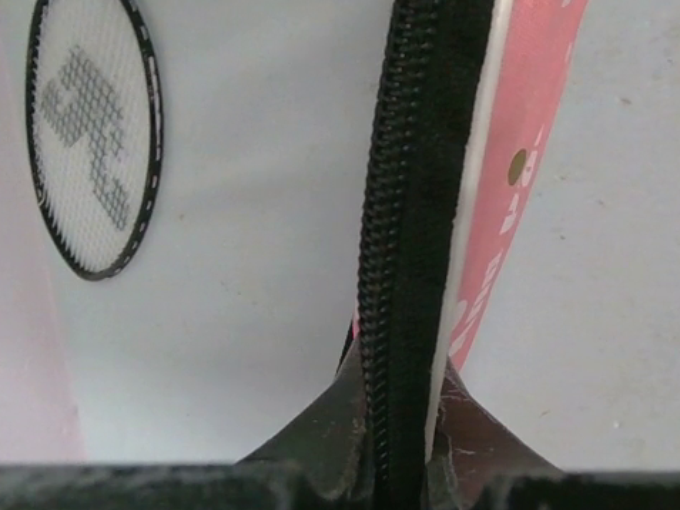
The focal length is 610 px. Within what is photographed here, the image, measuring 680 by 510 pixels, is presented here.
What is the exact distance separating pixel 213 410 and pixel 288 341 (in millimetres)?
108

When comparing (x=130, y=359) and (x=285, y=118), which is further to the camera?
(x=130, y=359)

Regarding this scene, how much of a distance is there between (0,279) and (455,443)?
1.996 ft

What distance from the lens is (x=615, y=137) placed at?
0.670 ft

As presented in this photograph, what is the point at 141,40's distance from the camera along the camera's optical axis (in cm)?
40.7

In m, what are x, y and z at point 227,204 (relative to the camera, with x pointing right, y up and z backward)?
(-0.065, 0.030, -0.377)

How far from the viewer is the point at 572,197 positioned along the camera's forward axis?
218 mm

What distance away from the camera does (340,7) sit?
0.29 metres

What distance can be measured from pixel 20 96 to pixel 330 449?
1.978 ft

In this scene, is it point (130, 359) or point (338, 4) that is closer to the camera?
point (338, 4)

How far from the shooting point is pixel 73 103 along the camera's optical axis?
1.626 ft

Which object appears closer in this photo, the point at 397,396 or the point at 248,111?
the point at 397,396

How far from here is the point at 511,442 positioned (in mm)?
83

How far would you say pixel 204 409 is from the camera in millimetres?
435

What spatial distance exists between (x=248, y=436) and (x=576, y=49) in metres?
0.30

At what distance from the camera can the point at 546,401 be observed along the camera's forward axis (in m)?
0.24

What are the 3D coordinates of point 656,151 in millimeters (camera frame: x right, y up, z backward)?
(106, 35, -194)

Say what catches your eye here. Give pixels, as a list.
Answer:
- pink bag (528, 108)
